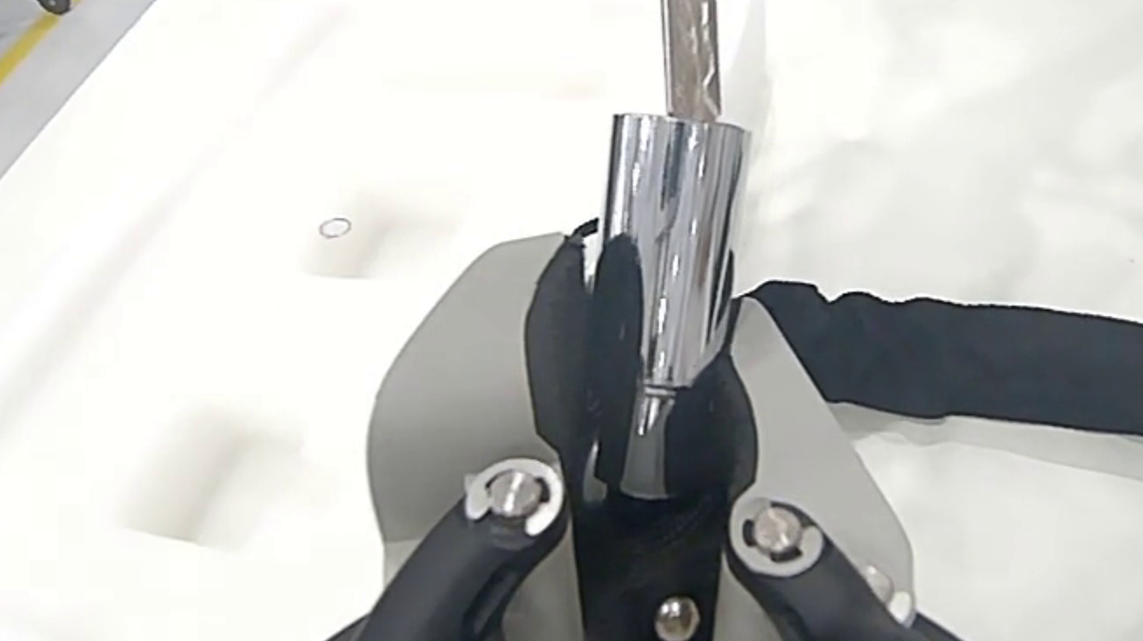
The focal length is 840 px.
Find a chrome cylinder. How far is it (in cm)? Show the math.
Location: (673, 172)
Edge pixels: (646, 496), (679, 117)
Span in the image = sqrt((679 - 646)^2 + (496 - 117)^2) = 380 px
Real span ≈ 4.9 cm
Distance = focal length * real span / span in the image = 840 * 4.9 / 380 = 10.8 cm
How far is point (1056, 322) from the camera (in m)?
0.224
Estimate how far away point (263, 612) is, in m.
0.189
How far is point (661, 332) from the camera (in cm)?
11.0
